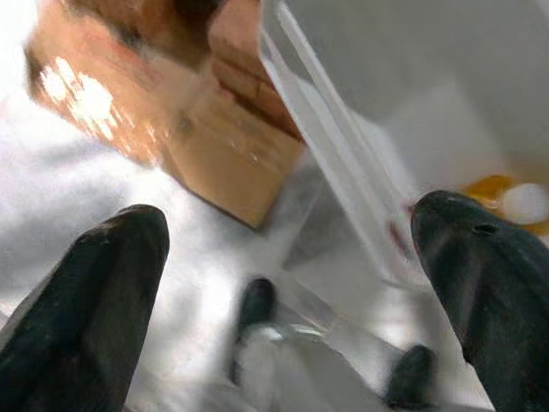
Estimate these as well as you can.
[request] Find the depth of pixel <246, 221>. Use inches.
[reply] Its depth is about 28.6 in.
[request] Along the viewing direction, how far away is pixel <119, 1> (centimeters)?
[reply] Looks like 68.8 cm.
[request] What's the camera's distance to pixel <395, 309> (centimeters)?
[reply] Around 74.6 cm.
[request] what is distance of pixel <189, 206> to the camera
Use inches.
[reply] It's 29.7 in away.
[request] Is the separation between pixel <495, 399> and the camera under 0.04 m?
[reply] no
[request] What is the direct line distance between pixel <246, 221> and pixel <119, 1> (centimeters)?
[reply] roughly 44.7 cm
